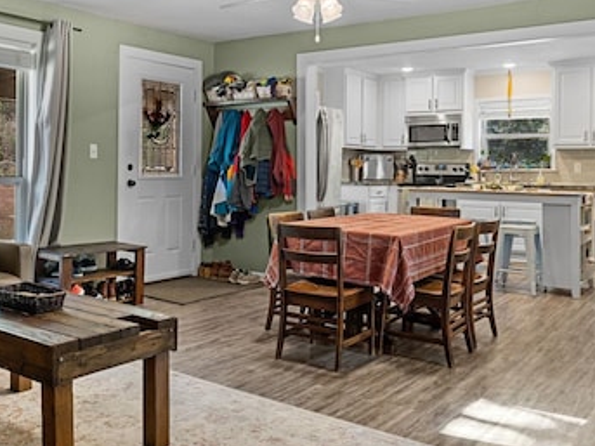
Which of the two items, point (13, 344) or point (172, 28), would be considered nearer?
point (13, 344)

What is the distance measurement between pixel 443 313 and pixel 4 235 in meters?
3.32

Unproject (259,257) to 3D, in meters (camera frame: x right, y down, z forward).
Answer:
(-0.38, 0.34, 6.53)

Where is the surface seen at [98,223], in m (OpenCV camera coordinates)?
(-1.71, 0.00, 5.55)

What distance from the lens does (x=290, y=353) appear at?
13.2 ft

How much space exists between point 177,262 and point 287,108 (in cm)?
185

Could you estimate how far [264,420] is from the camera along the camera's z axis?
117 inches

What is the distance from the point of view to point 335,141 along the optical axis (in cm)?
681

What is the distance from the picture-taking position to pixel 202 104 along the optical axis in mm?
6563

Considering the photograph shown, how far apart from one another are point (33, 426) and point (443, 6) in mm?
4159

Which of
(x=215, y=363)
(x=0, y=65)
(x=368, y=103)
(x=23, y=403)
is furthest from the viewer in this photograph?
(x=368, y=103)

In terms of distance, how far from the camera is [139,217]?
235 inches

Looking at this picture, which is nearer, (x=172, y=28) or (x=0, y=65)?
(x=0, y=65)

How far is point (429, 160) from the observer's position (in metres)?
9.01

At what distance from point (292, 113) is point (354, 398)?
346 centimetres

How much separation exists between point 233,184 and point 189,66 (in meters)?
1.27

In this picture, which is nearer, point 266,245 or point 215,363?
point 215,363

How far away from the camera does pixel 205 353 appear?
4.00 m

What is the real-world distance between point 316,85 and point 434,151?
3.27 m

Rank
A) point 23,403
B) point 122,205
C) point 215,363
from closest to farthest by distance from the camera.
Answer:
point 23,403, point 215,363, point 122,205

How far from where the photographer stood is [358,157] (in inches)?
326

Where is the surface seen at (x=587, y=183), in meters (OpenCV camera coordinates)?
(3.43, -0.49, 8.13)

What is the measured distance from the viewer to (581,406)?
3.31 meters
